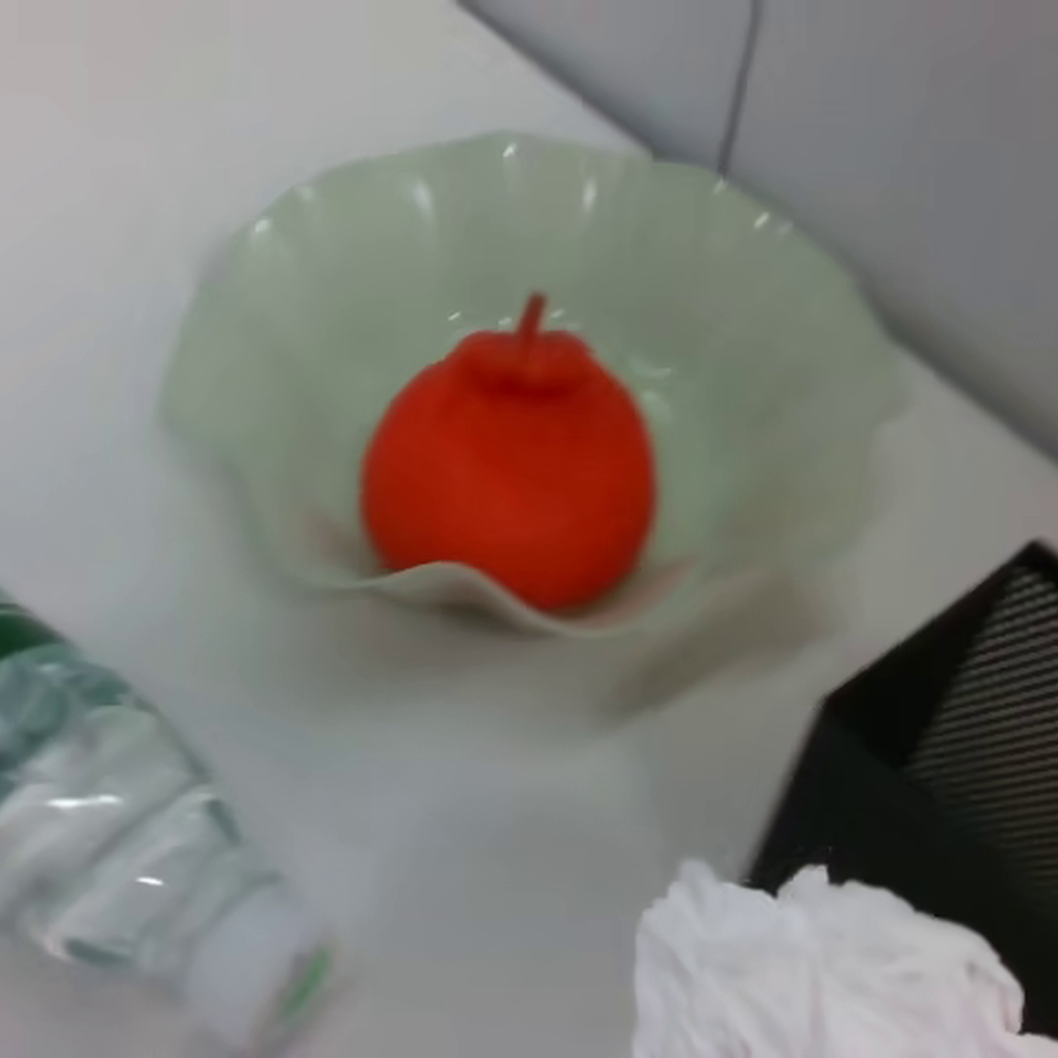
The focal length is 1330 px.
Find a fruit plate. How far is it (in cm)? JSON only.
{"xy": [748, 347], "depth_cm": 45.5}
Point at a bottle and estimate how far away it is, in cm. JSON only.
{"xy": [23, 770], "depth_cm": 29.6}
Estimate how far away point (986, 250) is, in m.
0.473
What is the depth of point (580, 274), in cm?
48.3
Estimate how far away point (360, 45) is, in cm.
62.7
